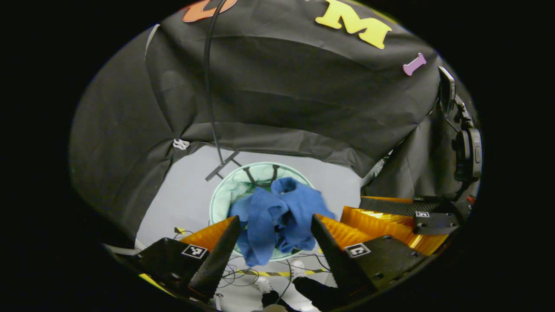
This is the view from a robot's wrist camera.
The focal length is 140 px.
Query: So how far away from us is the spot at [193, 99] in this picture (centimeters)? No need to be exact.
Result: Looks like 57 centimeters.
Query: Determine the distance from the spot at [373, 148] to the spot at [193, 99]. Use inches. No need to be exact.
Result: That's roughly 46 inches.
